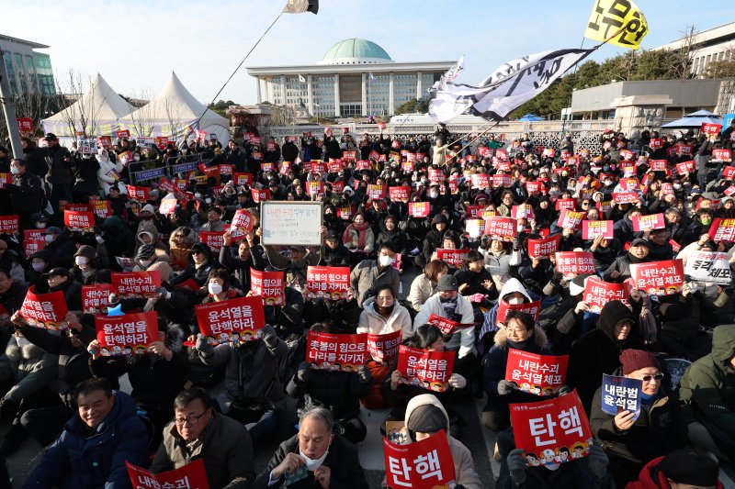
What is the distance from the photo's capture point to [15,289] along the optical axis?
4625mm

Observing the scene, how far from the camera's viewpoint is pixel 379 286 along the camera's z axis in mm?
4605

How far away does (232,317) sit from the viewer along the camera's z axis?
12.3 ft

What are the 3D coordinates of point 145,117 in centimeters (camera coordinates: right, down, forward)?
(-1053, -602, 2102)

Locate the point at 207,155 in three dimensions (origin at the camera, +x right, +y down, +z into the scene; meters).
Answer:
(-6.15, -3.42, 16.98)

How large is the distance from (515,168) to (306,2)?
7.99 meters

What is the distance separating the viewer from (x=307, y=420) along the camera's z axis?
2594 mm

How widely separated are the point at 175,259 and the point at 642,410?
19.0 ft

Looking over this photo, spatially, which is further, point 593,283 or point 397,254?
point 397,254

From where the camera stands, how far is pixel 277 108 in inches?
1629

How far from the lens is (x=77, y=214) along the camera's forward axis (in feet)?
23.2

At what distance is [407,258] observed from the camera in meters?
8.66

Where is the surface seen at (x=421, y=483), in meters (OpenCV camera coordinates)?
(0.28, 1.26, 2.34)

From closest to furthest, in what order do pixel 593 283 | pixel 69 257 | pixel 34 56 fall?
pixel 593 283 < pixel 69 257 < pixel 34 56

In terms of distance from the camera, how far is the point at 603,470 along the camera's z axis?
2650 mm

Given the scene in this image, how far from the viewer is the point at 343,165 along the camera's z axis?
15297 millimetres

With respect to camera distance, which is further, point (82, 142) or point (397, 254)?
point (82, 142)

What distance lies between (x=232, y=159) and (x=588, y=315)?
47.6 ft

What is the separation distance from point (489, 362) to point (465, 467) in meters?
1.24

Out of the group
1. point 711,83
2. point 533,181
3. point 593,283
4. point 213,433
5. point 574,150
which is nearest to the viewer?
point 213,433

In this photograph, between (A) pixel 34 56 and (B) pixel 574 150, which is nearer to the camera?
(B) pixel 574 150

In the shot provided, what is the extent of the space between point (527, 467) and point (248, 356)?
2.37 metres

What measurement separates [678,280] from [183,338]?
16.0 feet
